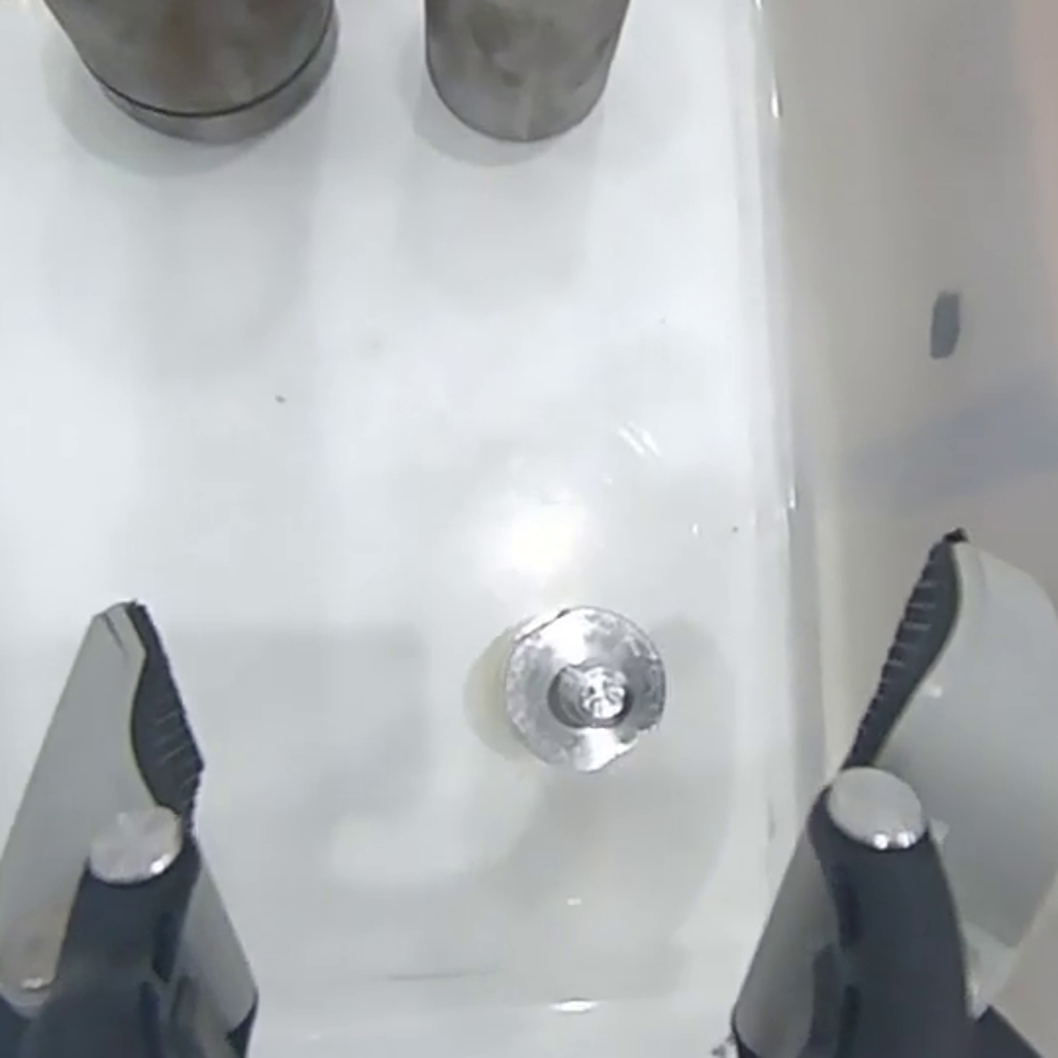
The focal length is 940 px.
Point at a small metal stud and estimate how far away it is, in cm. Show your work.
Pixel: (583, 691)
Endpoints: (511, 729), (651, 641)
Apparent span = sqrt((651 - 511)**2 + (729 - 641)**2) = 165 px
Real span ~ 2.5 cm
Distance from the camera = focal length * real span / apparent span = 940 * 2.5 / 165 = 14.2 cm
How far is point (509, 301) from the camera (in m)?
0.192
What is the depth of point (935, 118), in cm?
14.1
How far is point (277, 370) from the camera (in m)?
0.187
